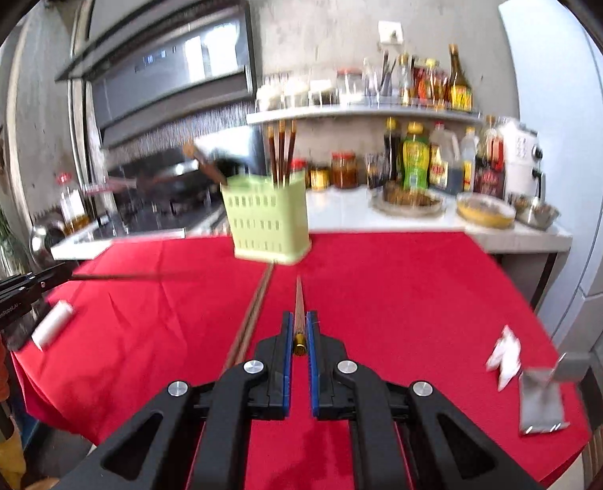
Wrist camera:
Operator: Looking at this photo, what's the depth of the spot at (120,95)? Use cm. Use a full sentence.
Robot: From the viewpoint of this photo, the spot at (120,95) is 75.5 cm away.
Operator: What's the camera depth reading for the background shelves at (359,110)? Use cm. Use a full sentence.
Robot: The distance between the lens and the background shelves at (359,110) is 65.8 cm.
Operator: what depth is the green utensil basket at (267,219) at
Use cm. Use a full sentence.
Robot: The green utensil basket at (267,219) has a depth from the camera of 39.9 cm.
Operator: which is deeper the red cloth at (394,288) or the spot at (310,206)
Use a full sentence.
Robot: Comparing the red cloth at (394,288) with the spot at (310,206), the object at greater depth is the spot at (310,206).
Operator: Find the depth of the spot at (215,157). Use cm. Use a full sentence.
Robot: The spot at (215,157) lies at roughly 91.9 cm from the camera.
